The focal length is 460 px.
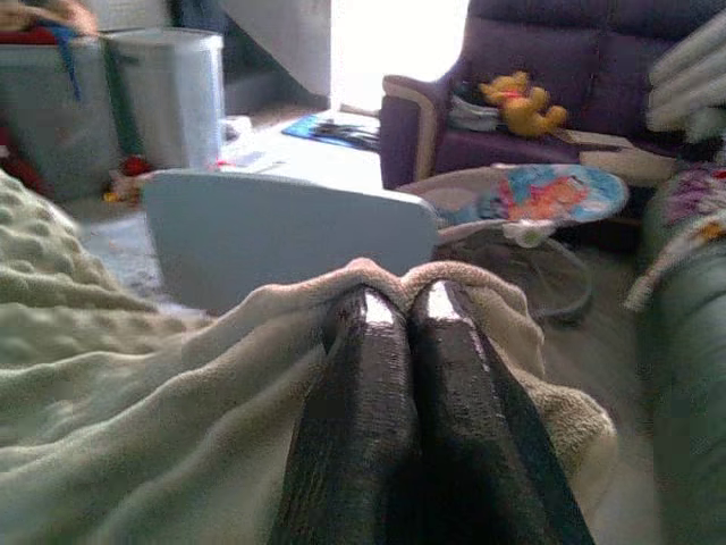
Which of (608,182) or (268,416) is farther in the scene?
(608,182)

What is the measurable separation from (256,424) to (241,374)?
0.039 ft

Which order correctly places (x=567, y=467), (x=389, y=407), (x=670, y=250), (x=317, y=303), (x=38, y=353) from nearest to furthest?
(x=389, y=407), (x=567, y=467), (x=317, y=303), (x=38, y=353), (x=670, y=250)

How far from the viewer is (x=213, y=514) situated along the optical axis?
0.091 meters

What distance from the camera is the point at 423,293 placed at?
0.097 m

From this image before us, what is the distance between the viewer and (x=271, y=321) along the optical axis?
4.40 inches

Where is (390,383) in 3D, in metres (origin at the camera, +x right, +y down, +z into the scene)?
(0.004, 0.016, 0.064)

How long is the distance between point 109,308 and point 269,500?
0.184m

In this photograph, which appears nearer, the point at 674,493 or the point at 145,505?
the point at 145,505

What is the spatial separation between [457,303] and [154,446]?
71 millimetres

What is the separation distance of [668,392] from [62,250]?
38.59 inches

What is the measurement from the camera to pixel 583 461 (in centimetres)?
8.5

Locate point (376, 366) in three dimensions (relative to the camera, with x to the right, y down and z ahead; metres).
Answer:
(0.002, 0.014, 0.066)

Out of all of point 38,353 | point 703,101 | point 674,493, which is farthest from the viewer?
point 703,101

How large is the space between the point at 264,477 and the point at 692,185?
1.270m

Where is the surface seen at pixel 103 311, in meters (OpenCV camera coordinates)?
(-0.126, 0.021, 0.224)

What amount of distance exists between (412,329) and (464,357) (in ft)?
0.056

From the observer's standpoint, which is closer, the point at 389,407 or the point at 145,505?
the point at 389,407

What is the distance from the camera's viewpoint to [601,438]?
86 mm

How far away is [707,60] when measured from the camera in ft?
4.030

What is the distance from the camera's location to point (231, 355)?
10.8cm

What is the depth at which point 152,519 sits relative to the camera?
9.1 centimetres

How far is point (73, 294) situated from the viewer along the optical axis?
0.736 feet
